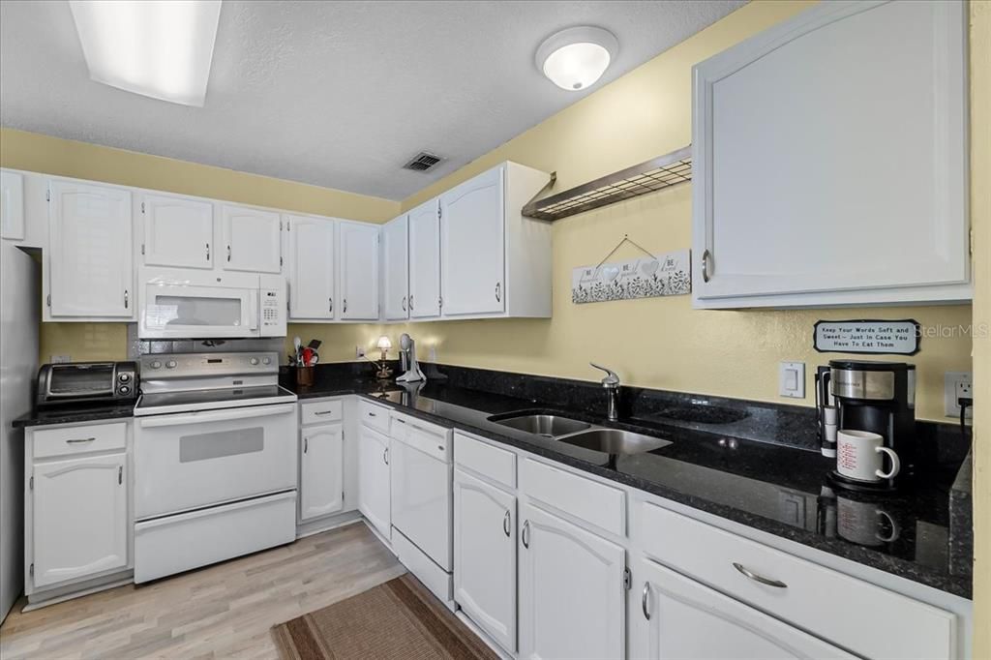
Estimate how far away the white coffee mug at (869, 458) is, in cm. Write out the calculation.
Edges: (836, 457), (899, 457)
Real span ≈ 15.4 cm
Apparent span = 899 - 836 = 63 px
Focal length ≈ 440 px
Distance = focal length · real span / apparent span = 440 · 15.4 / 63 = 107.6 cm
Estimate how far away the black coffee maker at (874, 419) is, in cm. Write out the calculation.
Edges: (866, 360), (866, 487)
Real span ≈ 32.5 cm
Apparent span = 487 - 360 = 127 px
Distance = focal length · real span / apparent span = 440 · 32.5 / 127 = 112.6 cm
